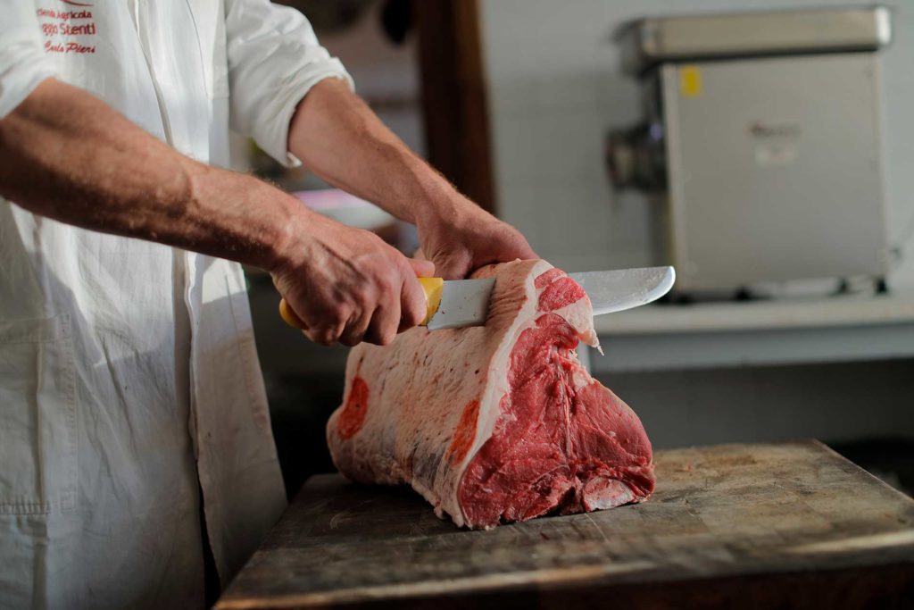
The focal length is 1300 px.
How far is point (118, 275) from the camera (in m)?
1.16
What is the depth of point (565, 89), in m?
2.31
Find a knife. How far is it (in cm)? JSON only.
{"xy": [480, 292], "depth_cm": 116.5}
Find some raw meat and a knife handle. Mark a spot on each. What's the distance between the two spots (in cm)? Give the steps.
Raw meat: pixel (494, 412), depth ≈ 109.4 cm
Knife handle: pixel (426, 284), depth ≈ 110.5 cm
Gap across the image ≈ 12.2 cm
Depth gap = 110.5 − 109.4 = 1.1 cm
Total distance = √(gap across the image² + depth gap²) = √(12.2² + 1.1²) = 12.2 cm
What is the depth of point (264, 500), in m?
1.26
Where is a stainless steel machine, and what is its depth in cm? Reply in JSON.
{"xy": [761, 144], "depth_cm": 204.8}
